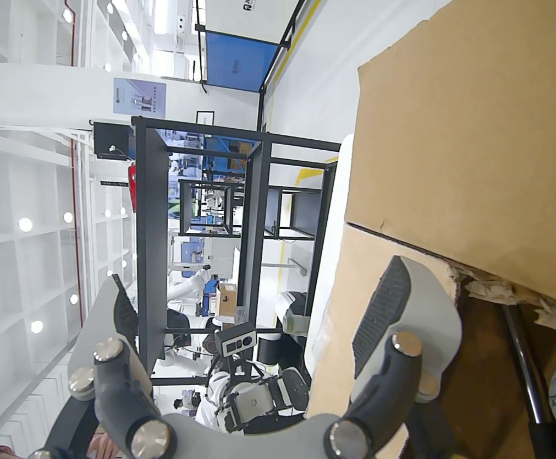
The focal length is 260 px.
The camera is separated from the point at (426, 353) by 0.080 m.
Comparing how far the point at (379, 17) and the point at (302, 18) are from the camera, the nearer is the point at (379, 17).
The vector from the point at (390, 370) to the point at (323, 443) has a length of 0.027 m.
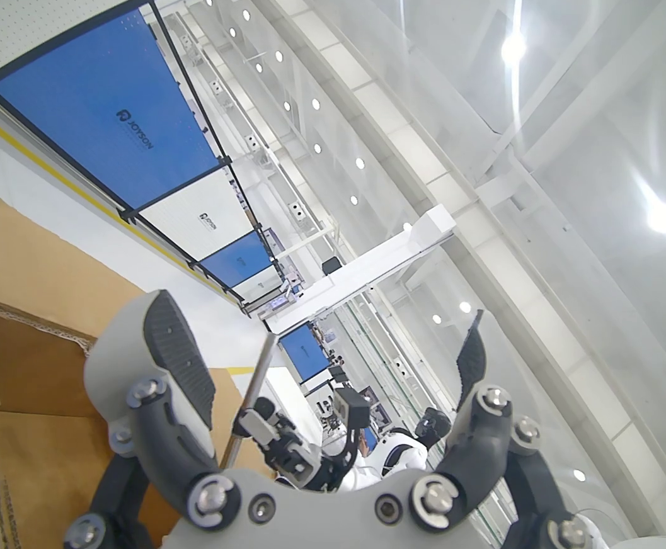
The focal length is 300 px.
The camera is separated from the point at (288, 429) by 0.396 m.
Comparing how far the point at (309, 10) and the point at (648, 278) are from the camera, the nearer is the point at (648, 278).
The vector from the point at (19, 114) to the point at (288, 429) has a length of 2.593 m.
